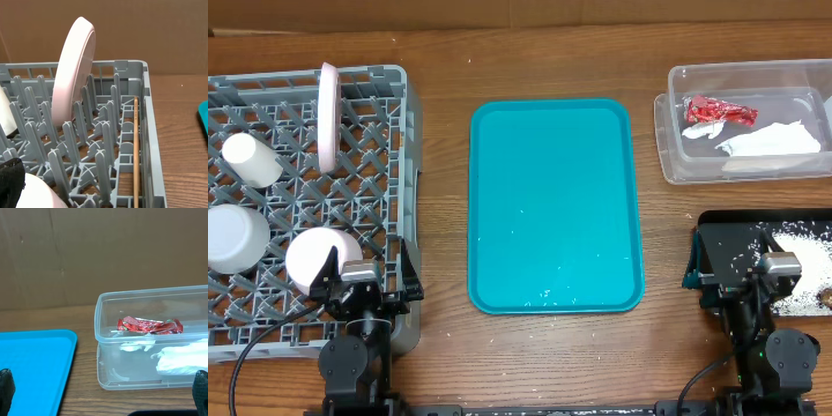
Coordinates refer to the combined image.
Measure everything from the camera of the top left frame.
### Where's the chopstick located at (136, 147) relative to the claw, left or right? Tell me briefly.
Easy: right.

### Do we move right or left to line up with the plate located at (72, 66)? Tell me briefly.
Left!

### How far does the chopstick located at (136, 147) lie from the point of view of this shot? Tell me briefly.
Approximately 30.0 centimetres.

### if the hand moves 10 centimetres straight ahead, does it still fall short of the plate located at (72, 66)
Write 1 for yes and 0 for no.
1

